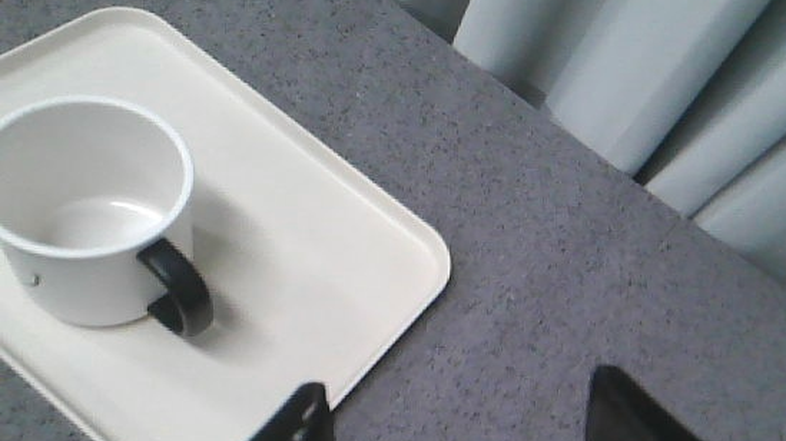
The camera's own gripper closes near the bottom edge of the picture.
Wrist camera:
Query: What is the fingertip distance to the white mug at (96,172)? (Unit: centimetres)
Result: 34.0
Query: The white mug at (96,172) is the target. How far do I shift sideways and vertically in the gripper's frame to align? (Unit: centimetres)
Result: left by 19.9 / down by 3.2
